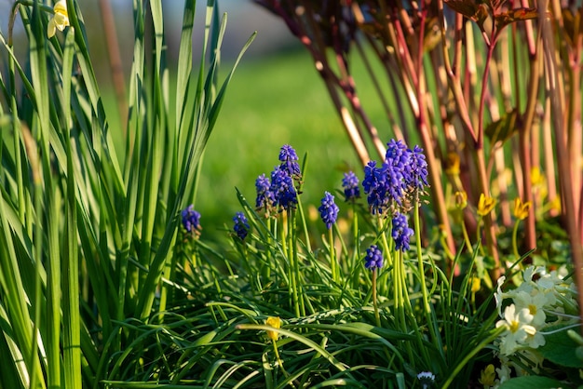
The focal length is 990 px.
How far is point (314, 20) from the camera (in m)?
1.081
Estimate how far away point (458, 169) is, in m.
1.058
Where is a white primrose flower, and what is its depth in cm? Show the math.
Position in the image: (518, 330)
Endpoints: (512, 304), (521, 345)
Size in the image = √((521 − 512)² + (345 − 304)²) = 42 px
True size ≈ 3.2 cm
Distance = focal length × true size ÷ size in the image = 990 × 3.2 ÷ 42 = 75.4 cm
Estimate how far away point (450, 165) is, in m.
1.052
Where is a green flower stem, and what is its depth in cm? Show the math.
Position in the image: (421, 274)
Endpoints: (415, 193), (438, 347)
Size in the image = √((438 − 415)² + (347 − 193)²) = 156 px
True size ≈ 12.4 cm
Distance = focal length × true size ÷ size in the image = 990 × 12.4 ÷ 156 = 78.7 cm
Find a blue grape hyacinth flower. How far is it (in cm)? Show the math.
Position in the image: (417, 169)
Endpoints: (416, 145), (417, 188)
Size in the image = √((417 − 416)² + (188 − 145)²) = 43 px
True size ≈ 3.3 cm
Distance = focal length × true size ÷ size in the image = 990 × 3.3 ÷ 43 = 76.0 cm
